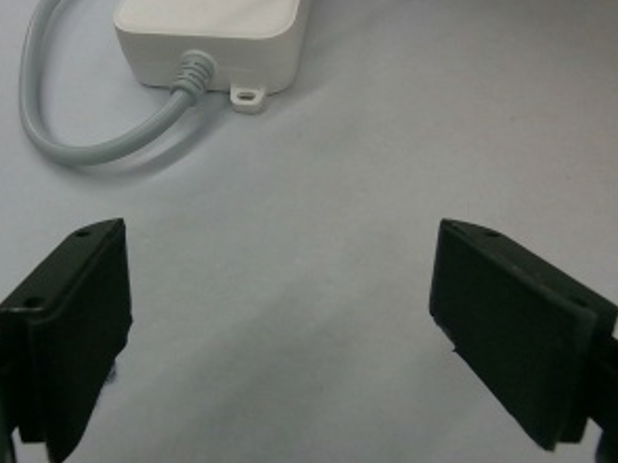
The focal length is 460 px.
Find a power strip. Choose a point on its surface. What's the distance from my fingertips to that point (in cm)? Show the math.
Where the fingertips would meet: at (284, 246), depth: about 11.4 cm
Power strip: at (227, 11), depth: about 16.5 cm
Forward = object depth - fingertip depth = 16.5 - 11.4 = 5.1 cm
Right of the fingertips: about -1.6 cm
Down from the fingertips: about -8.2 cm
Straight-line distance = sqrt(forward^2 + right^2 + down^2) = sqrt(5.1^2 + (-1.6)^2 + (-8.2)^2) = 9.8 cm
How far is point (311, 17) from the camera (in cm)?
20.2
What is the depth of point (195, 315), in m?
0.139
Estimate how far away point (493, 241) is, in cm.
8.2
